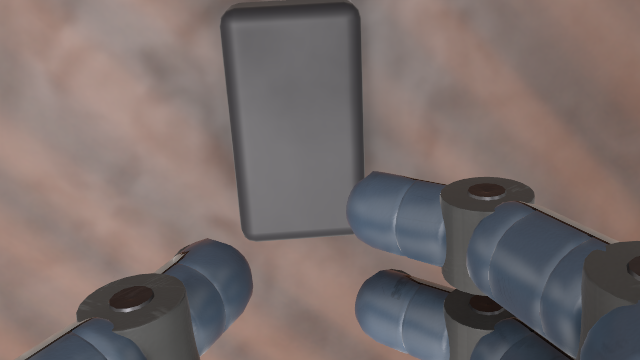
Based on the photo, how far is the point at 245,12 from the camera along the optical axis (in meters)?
0.20

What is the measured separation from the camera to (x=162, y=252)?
27.0 cm

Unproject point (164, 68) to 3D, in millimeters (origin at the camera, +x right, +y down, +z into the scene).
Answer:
(-63, -45, 241)

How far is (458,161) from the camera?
0.26 metres

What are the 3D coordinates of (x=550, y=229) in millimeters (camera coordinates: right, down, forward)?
(34, 7, 88)

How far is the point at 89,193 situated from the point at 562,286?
0.22 meters

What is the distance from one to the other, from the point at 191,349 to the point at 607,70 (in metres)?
0.22

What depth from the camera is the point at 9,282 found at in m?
0.27

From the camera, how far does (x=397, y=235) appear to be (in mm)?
111

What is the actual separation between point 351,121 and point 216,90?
63mm

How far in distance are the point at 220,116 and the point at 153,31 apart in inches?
1.68

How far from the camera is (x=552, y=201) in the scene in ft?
0.89

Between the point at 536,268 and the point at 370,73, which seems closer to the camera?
the point at 536,268

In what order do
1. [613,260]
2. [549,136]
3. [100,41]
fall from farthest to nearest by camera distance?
[549,136], [100,41], [613,260]

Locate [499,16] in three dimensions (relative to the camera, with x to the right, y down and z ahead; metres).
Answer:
(0.073, -0.066, 0.242)

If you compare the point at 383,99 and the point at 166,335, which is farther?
the point at 383,99

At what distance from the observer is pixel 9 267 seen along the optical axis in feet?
0.88

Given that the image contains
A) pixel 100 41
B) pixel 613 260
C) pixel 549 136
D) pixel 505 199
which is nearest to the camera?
pixel 613 260

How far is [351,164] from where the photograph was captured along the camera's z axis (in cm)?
22.3

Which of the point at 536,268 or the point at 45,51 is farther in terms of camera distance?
the point at 45,51

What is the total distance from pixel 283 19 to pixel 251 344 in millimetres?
162

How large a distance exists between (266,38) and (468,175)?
0.374ft

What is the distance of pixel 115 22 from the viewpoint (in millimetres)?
234
